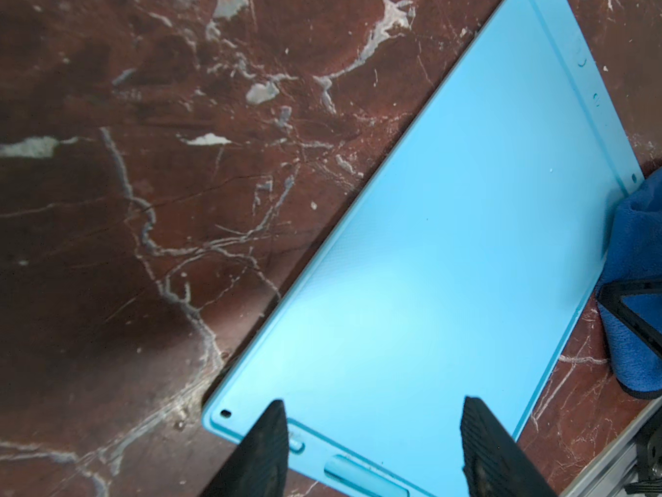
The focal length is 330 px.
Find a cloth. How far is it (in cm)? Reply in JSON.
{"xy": [658, 237], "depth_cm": 23.6}
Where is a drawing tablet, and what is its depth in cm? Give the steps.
Pixel: (439, 248)
Edges: (321, 482), (608, 93)
Size in pixels = √((608 − 321)² + (482 − 93)²) = 483 px
Actual size ≈ 28.8 cm
Depth = focal length × actual size / size in pixels = 330 × 28.8 / 483 = 19.7 cm
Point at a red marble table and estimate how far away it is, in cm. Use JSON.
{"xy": [57, 187], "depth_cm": 10.8}
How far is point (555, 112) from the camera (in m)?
0.215
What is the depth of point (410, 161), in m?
0.168
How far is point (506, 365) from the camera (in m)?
0.217
